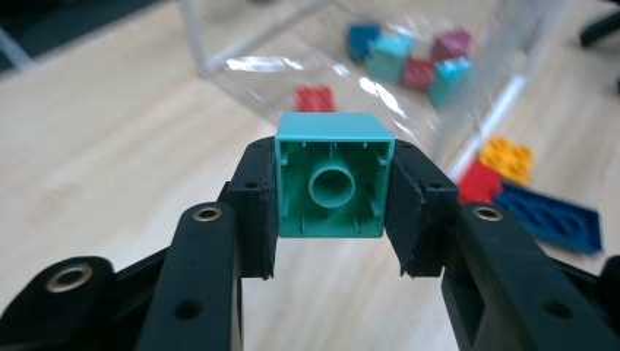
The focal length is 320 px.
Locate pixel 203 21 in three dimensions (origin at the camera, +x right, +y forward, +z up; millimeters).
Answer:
(-125, 372, 182)

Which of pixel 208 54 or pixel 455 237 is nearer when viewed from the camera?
pixel 455 237

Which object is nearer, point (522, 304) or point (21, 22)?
point (522, 304)

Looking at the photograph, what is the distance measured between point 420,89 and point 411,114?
32 millimetres

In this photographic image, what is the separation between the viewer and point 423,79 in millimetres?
287

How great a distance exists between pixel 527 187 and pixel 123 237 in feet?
0.949

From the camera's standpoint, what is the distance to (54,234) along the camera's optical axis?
0.216 metres

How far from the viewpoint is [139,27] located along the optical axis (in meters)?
0.368

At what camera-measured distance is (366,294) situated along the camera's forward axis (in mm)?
191

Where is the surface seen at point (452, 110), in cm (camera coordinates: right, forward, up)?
(6.3, 14.1, 2.9)

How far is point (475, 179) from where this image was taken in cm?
20.0

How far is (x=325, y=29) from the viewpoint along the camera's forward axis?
0.358m

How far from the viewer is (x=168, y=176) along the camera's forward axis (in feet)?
0.799

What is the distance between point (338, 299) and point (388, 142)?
4.87 inches

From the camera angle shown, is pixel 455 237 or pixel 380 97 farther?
pixel 380 97

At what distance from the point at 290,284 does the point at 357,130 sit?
12.6 cm

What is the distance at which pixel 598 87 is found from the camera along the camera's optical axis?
0.298 metres

